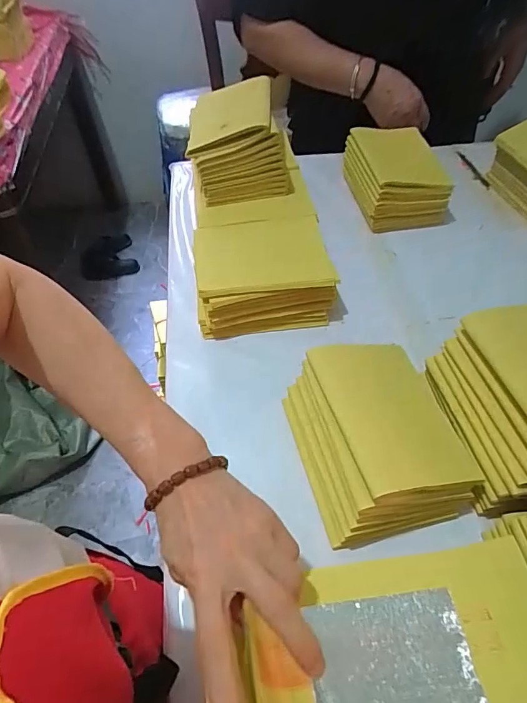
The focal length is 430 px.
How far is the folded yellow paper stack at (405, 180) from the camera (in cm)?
68.6
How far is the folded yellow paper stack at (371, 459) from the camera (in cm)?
41.3
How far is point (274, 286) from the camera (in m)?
0.52
